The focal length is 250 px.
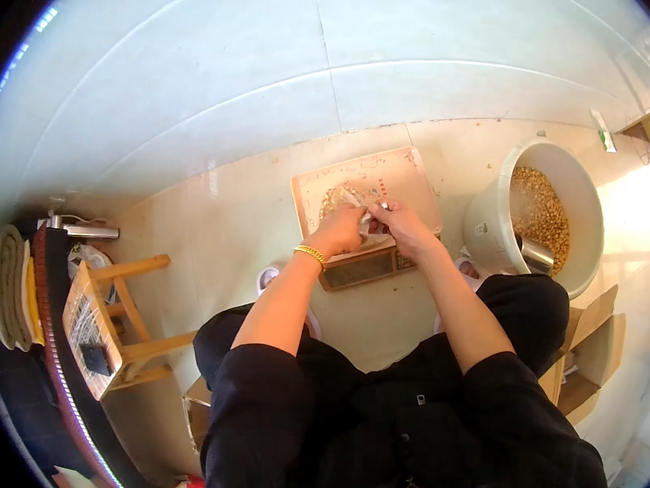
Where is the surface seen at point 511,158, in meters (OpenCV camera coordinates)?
(0.344, -0.164, 0.355)

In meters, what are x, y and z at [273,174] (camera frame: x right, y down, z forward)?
(-0.163, -0.218, 0.759)

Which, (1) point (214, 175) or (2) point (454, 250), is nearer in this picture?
(2) point (454, 250)

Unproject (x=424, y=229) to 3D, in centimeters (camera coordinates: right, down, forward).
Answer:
(15.2, -2.4, 36.5)

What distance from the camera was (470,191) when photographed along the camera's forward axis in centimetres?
66.1

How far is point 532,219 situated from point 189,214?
3.492 feet

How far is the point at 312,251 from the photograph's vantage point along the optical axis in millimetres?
318

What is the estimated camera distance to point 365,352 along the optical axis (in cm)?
68.7

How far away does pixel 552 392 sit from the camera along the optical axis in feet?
0.934

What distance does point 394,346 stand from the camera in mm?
672

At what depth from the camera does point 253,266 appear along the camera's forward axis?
2.433ft

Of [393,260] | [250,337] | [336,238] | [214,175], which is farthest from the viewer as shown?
[214,175]

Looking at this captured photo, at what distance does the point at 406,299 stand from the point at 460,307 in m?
0.372

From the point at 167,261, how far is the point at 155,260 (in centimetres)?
4.9

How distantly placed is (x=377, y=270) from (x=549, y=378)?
0.511 meters

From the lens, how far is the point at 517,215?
1.578ft

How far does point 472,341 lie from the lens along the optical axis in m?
0.271

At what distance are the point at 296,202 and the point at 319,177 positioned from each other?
83 mm

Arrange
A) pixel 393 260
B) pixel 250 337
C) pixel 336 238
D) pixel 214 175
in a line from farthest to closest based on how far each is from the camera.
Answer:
pixel 214 175 > pixel 393 260 > pixel 336 238 > pixel 250 337

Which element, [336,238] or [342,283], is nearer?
[336,238]

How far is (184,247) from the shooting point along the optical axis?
2.607 feet

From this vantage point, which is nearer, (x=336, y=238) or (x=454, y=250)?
(x=336, y=238)

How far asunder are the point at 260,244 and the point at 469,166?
69.2 centimetres
